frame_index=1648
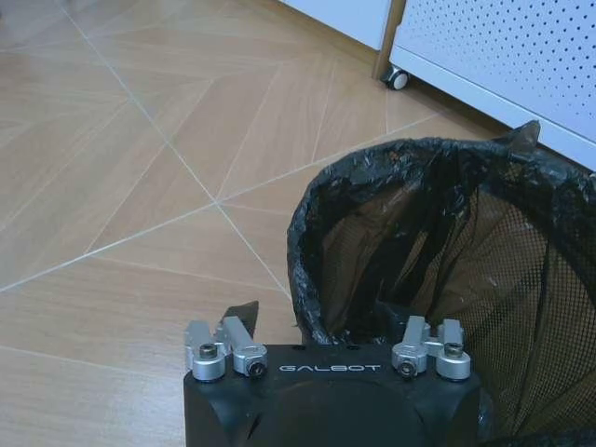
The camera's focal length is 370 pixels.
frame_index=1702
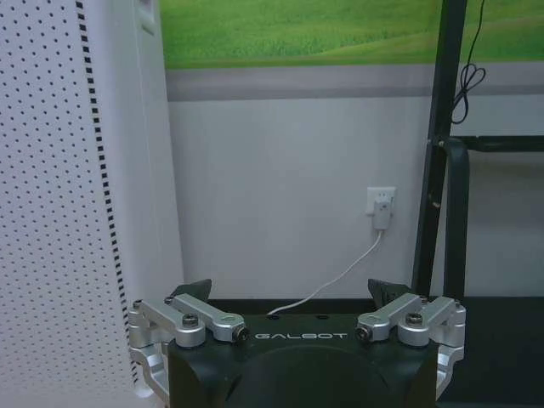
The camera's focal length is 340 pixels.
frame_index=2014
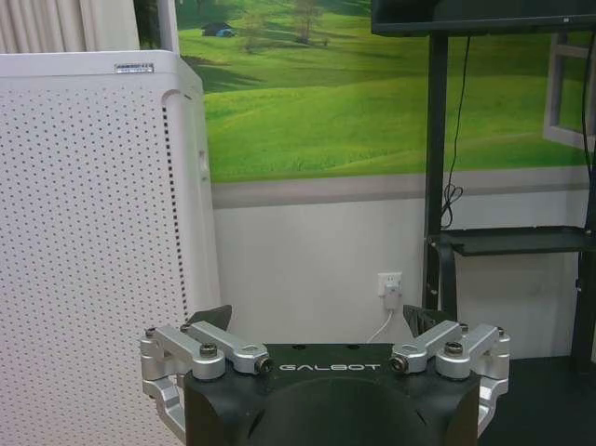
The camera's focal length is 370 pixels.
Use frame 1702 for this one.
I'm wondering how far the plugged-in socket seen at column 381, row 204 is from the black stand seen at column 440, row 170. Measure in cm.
Approximately 19.0 cm
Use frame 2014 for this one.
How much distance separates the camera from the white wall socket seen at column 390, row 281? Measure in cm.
Approximately 127.2 cm
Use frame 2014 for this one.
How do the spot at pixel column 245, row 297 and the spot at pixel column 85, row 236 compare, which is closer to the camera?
The spot at pixel column 85, row 236
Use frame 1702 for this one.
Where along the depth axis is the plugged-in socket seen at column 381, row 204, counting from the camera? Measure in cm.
Approximately 97.8 cm
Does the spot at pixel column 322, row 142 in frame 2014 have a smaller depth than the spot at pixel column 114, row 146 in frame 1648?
No
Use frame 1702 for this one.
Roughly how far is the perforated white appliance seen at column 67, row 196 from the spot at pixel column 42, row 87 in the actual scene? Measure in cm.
Approximately 16.1 cm
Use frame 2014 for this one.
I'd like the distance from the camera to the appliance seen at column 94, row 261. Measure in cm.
Approximately 73.8 cm
